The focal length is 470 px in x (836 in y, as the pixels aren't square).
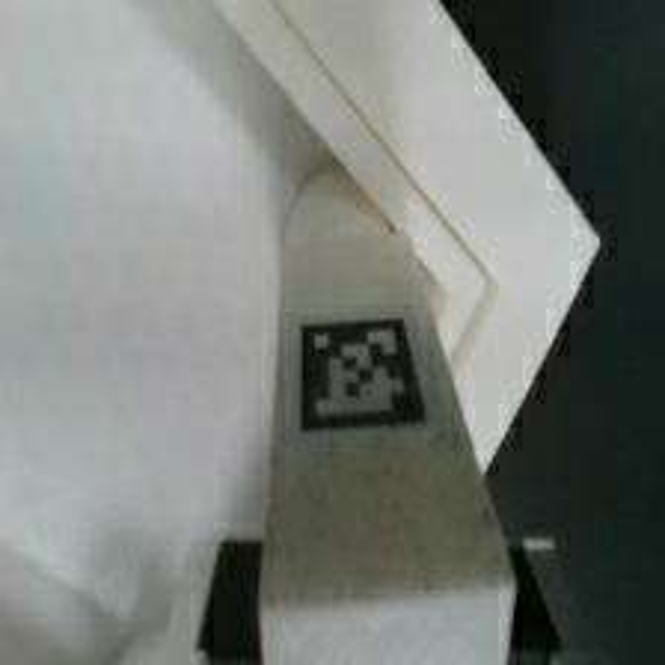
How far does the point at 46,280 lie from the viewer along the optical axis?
5.17 inches

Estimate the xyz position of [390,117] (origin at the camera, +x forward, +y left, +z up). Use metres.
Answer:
(0.105, -0.012, 0.026)

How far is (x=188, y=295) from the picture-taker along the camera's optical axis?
0.138m

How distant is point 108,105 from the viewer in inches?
4.80

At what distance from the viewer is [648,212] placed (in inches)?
5.95

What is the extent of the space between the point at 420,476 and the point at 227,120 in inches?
3.34

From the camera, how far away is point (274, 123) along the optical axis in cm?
12.8

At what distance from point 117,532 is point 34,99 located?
0.080m

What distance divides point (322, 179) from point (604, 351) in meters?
0.105

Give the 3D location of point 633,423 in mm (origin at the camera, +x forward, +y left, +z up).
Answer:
(173, -109, -20)

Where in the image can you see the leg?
[360, 417]

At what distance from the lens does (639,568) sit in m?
0.193

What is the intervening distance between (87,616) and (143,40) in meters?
0.113

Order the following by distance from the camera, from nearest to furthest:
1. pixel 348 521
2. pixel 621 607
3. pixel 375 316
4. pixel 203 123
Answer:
1. pixel 348 521
2. pixel 375 316
3. pixel 203 123
4. pixel 621 607

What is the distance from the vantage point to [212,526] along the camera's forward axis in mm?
159

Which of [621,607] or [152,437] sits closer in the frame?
[152,437]

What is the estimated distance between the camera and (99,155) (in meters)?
0.125

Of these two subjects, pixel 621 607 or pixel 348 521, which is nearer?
pixel 348 521
